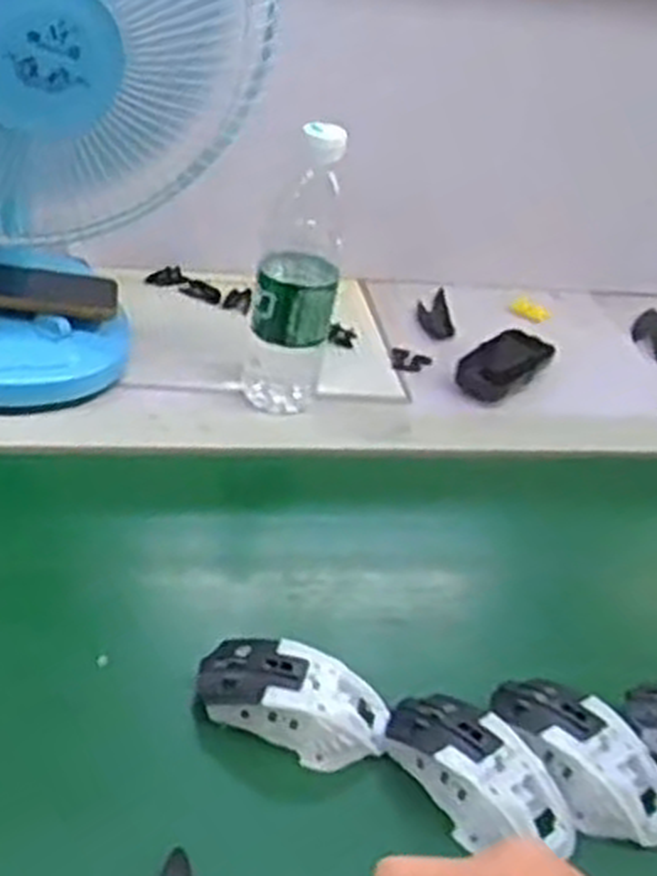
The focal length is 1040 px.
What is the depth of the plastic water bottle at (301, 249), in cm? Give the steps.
Opposite edges: (318, 121), (279, 414)
True span ≈ 23.0 cm
Span in the image = √((318 - 279)² + (414 - 121)²) = 296 px
Distance from the camera = focal length · true span / span in the image = 1040 · 23.0 / 296 = 80.8 cm
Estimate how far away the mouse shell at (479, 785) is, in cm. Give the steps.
Opposite edges: (434, 694), (562, 856)
True span ≈ 11.8 cm
Span in the image = √((562 - 434)² + (856 - 694)²) = 206 px
Distance from the camera = focal length · true span / span in the image = 1040 · 11.8 / 206 = 59.6 cm
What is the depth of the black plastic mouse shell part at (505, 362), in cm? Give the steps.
Opposite edges: (464, 394), (540, 338)
True span ≈ 8.5 cm
Span in the image = √((540 - 464)² + (394 - 338)²) = 94 px
Distance from the camera = focal length · true span / span in the image = 1040 · 8.5 / 94 = 94.0 cm
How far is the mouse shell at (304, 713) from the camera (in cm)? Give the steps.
Opposite edges: (201, 660), (383, 751)
True span ≈ 12.0 cm
Span in the image = √((383 - 201)² + (751 - 660)²) = 203 px
Distance from the camera = focal length · true span / span in the image = 1040 · 12.0 / 203 = 61.5 cm
